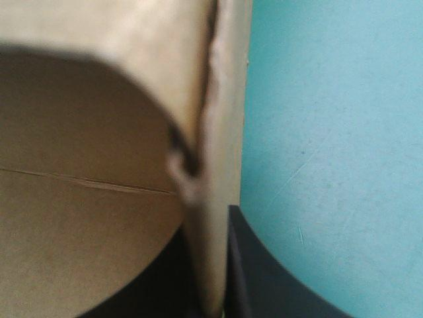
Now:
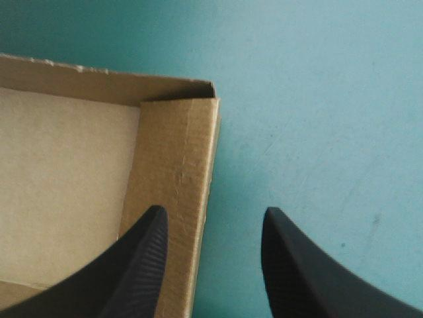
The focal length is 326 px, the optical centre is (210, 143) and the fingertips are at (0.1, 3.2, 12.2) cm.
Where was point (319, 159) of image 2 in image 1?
[372, 187]
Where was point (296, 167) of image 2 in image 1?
[338, 198]
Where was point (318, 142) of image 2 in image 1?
[371, 163]
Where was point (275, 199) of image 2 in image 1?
[308, 240]
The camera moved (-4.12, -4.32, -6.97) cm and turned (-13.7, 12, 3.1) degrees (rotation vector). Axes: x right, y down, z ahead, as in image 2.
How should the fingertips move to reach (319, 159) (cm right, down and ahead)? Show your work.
Same point in image 1: (372, 187)
Lens distortion: small
Without the rotation = (372, 187) rotated by (13.7, -12, -3.1) degrees = (293, 102)
Parallax in y = 102 − 159 = -57 px
Pixels from centre = 102 − 143 = -41 px
Depth = (focal length × move down − pixels from centre × move ahead) / parallax = (326 × (-4.32) − (-41) × (-6.97)) / (-57) = (-1408.32 − 285.77) / (-57) = -1694.09 / (-57) = 29.7 cm
Right of the camera = (x − centre x) × depth / focal length = (319 − 210) × 29.7 / 326 = 9.9 cm
Down from the camera = (y − centre y) × depth / focal length = (159 − 143) × 29.7 / 326 = 1.5 cm
From the fingertips = (right, down, depth) − fingertips = (9.9, 1.5, 29.7) − (0.1, 3.2, 12.2) = (9.8, -1.7, 17.5) cm
Between the fingers? no
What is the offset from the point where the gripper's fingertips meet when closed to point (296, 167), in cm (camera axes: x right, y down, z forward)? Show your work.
Same point in image 1: (338, 198)
Lens distortion: small
Without the rotation = (338, 198) rotated by (13.7, -12, -3.1) degrees = (264, 114)
Parallax in y = 114 − 167 = -53 px
Pixels from centre = 114 − 143 = -29 px
Depth = (focal length × move down − pixels from centre × move ahead) / parallax = (326 × (-4.32) − (-29) × (-6.97)) / (-53) = (-1408.32 − 202.13) / (-53) = -1610.45 / (-53) = 30.4 cm
Right of the camera = (x − centre x) × depth / focal length = (296 − 210) × 30.4 / 326 = 8.0 cm
Down from the camera = (y − centre y) × depth / focal length = (167 − 143) × 30.4 / 326 = 2.2 cm
From the fingertips = (right, down, depth) − fingertips = (8.0, 2.2, 30.4) − (0.1, 3.2, 12.2) = (7.9, -1.0, 18.2) cm
Between the fingers? no
